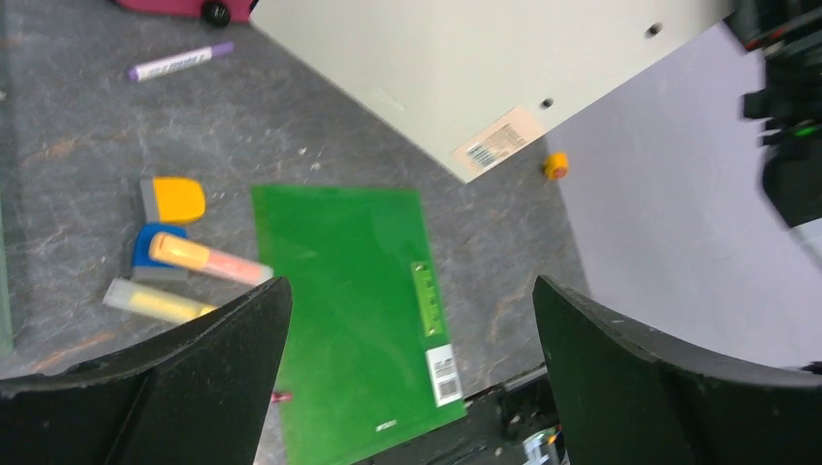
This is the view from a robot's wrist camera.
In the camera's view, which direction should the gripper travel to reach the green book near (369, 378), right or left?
Left.
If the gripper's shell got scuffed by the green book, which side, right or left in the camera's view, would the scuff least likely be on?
Right.
